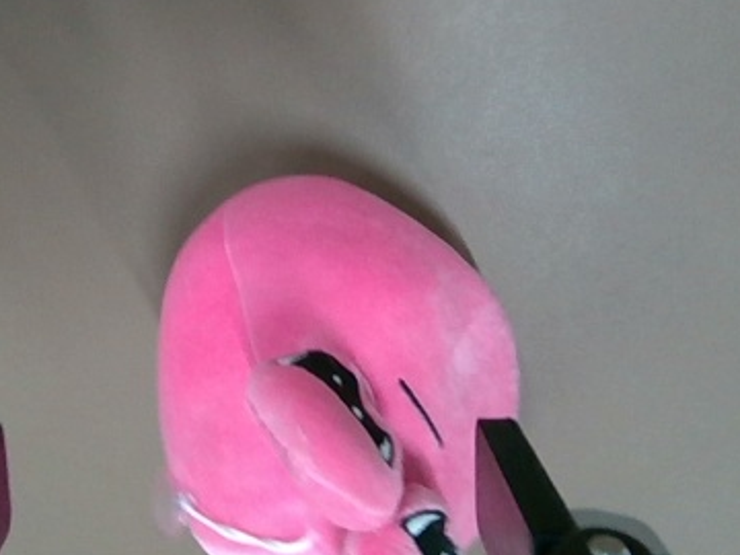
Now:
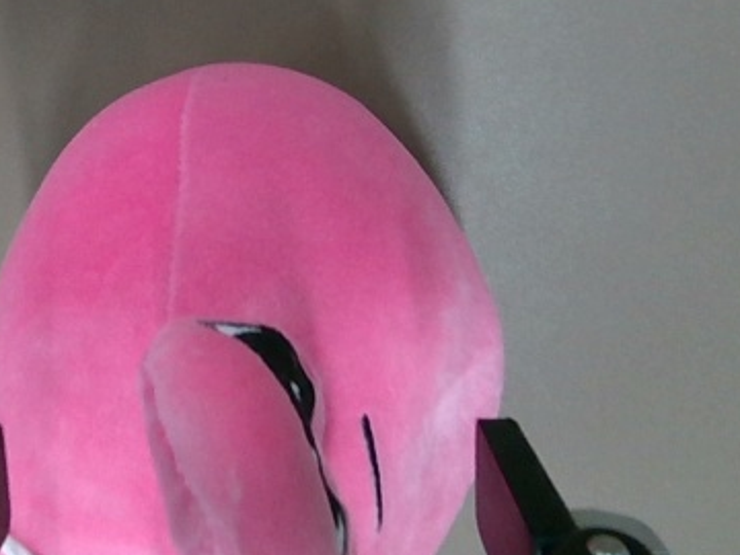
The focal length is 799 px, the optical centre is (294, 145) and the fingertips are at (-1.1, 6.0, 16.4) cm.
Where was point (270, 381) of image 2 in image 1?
[320, 382]
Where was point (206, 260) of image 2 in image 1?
[266, 324]
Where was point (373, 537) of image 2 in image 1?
[439, 452]
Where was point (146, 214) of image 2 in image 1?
[225, 311]
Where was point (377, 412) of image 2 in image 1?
[407, 374]
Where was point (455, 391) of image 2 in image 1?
[465, 342]
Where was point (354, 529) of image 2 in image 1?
[418, 448]
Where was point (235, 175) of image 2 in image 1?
[266, 268]
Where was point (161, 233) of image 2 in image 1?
[237, 319]
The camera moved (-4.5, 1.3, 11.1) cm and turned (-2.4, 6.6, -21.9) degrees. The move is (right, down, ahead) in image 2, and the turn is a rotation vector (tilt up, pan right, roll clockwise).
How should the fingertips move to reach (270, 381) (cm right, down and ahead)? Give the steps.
Same point in image 1: (320, 382)
Lens distortion: small
With the camera's turn undone = (320, 382) rotated by (2.4, -6.6, 21.9) degrees = (146, 324)
Shift in x = 146 - 270 = -124 px
Pixels from centre = 146 - 294 = -148 px
Depth = (focal length · move right - pixels from centre · move ahead) / shift = (799 · (-4.5) - (-148) · 11.1) / (-124) = (-3595.5 - (-1642.8)) / (-124) = -1952.7 / (-124) = 15.7 cm
Right of the camera = (x - centre x) · depth / focal length = (270 - 294) · 15.7 / 799 = -0.5 cm
Down from the camera = (y - centre y) · depth / focal length = (381 - 145) · 15.7 / 799 = 4.6 cm
From the fingertips = (right, down, depth) - fingertips = (-0.5, 4.6, 15.7) - (-1.1, 6.0, 16.4) = (0.6, -1.4, -0.7) cm
Between the fingers? maybe
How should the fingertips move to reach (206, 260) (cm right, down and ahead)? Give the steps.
Same point in image 1: (266, 324)
Lens distortion: small
With the camera's turn undone = (266, 324) rotated by (2.4, -6.6, 21.9) degrees = (117, 251)
Shift in x = 117 - 206 = -89 px
Pixels from centre = 117 - 294 = -177 px
Depth = (focal length · move right - pixels from centre · move ahead) / shift = (799 · (-4.5) - (-177) · 11.1) / (-89) = (-3595.5 - (-1964.7)) / (-89) = -1630.8 / (-89) = 18.3 cm
Right of the camera = (x - centre x) · depth / focal length = (206 - 294) · 18.3 / 799 = -2.0 cm
Down from the camera = (y - centre y) · depth / focal length = (260 - 145) · 18.3 / 799 = 2.6 cm
From the fingertips = (right, down, depth) - fingertips = (-2.0, 2.6, 18.3) - (-1.1, 6.0, 16.4) = (-0.9, -3.4, 1.9) cm
Between the fingers? no
